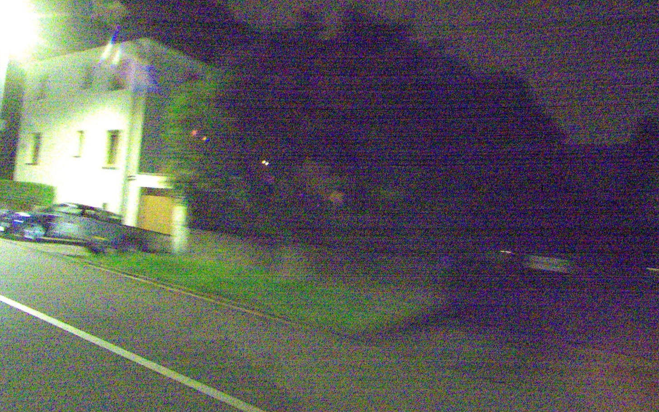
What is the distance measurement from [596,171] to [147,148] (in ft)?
157

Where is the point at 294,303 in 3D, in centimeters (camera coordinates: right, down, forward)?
(-55, 150, 707)

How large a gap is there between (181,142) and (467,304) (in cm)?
731

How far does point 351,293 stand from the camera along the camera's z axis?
8.24 m

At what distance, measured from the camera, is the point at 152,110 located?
57.5 feet

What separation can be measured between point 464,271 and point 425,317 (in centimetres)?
136

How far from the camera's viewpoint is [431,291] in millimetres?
7677

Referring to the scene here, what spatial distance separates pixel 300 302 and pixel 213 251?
4.69m

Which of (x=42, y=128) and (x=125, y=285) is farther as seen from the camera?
(x=42, y=128)

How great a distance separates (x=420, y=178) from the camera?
25.6 ft

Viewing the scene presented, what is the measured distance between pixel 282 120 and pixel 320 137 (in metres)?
0.82

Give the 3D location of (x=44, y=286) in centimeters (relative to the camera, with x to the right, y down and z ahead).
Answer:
(-434, 120, 713)

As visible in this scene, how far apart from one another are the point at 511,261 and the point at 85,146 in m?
17.3

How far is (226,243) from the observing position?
36.1 feet

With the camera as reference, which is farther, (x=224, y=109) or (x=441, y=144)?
(x=224, y=109)

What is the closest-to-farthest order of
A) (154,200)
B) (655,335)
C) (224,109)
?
(655,335) → (224,109) → (154,200)

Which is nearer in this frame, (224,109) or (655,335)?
(655,335)

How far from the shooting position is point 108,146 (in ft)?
61.5

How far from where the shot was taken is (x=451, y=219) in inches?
312

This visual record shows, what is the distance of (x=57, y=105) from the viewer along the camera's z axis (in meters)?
21.2

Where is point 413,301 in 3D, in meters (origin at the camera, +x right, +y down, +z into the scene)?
(1.51, 1.65, 7.75)

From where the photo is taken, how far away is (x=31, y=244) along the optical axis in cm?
1222

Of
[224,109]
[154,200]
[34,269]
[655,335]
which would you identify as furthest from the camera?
[154,200]
